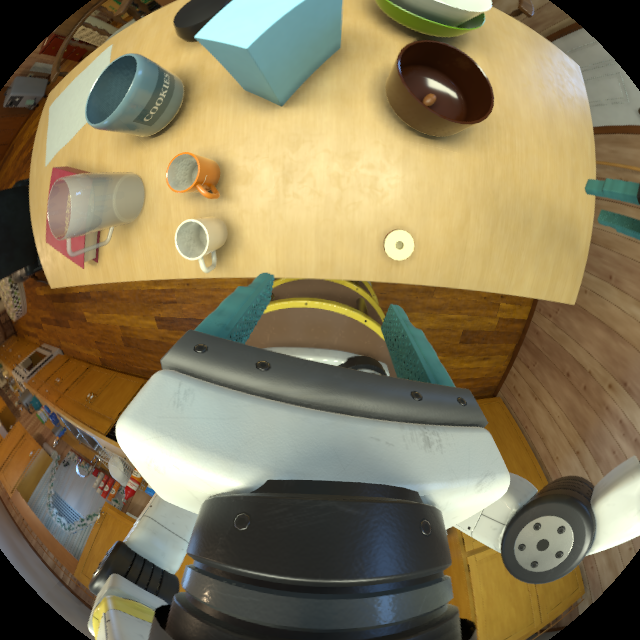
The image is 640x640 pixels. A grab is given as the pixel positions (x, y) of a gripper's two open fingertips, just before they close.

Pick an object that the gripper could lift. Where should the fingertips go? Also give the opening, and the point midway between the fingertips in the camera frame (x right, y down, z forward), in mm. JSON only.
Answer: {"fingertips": [[382, 230], [413, 258]], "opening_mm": 90, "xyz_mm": [161, -153, 448]}

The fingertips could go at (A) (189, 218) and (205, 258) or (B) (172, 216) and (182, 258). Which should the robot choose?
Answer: A

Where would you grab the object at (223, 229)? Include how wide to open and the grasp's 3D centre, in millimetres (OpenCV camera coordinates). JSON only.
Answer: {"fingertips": [[194, 215], [205, 258]], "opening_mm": 90, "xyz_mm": [-233, -160, 399]}

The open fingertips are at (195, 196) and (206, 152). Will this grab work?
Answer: Yes

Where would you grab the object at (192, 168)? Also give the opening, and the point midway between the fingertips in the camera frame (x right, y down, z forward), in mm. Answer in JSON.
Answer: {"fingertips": [[190, 197], [203, 152]], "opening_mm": 90, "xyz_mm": [-231, -270, 342]}

